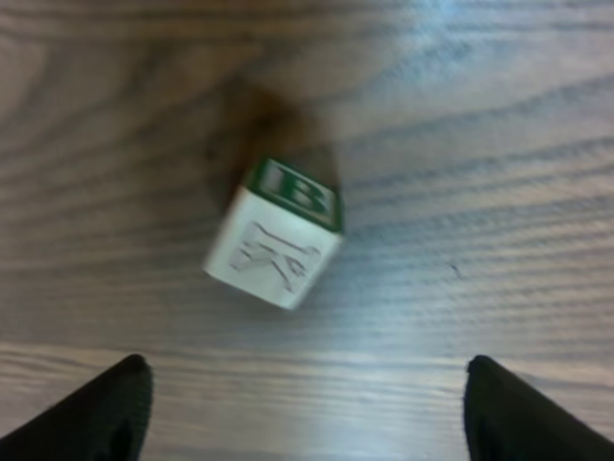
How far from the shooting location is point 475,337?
0.539ft

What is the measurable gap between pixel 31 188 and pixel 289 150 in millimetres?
93

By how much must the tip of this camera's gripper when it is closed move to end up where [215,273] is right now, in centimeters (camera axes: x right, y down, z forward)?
(-2.4, -2.2, 2.4)

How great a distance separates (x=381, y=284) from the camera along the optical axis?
0.154 metres

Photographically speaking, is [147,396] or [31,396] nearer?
[147,396]

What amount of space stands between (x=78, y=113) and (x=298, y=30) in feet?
0.241

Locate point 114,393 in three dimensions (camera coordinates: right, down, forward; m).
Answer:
(-0.036, 0.031, 0.077)

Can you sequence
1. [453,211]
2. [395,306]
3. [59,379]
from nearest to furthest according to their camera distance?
[453,211] < [395,306] < [59,379]

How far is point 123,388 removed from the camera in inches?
3.17

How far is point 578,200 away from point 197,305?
0.459ft

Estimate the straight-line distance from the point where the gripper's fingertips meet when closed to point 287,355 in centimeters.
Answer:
8.3

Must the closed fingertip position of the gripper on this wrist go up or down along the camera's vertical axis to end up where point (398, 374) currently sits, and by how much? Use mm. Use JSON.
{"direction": "down", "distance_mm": 27}

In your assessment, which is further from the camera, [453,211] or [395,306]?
[395,306]

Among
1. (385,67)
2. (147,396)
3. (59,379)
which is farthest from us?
(59,379)

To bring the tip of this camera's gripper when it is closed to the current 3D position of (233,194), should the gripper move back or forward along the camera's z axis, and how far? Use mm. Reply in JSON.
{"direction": "forward", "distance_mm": 44}

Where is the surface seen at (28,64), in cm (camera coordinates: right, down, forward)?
(-8.4, -5.0, 12.3)

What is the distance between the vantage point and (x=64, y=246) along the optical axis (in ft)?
0.509

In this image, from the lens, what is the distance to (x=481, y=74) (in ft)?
0.382

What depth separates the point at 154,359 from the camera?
18.2cm

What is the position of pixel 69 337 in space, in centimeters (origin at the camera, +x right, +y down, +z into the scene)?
(-10.4, 4.7, 17.9)

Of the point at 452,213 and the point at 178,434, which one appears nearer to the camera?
the point at 452,213

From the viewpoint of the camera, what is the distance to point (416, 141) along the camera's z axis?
0.417ft

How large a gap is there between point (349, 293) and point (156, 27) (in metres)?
0.108

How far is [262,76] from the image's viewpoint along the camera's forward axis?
120 mm

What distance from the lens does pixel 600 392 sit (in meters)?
0.175

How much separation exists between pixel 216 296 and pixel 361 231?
0.062 metres

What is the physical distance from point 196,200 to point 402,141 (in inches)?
2.77
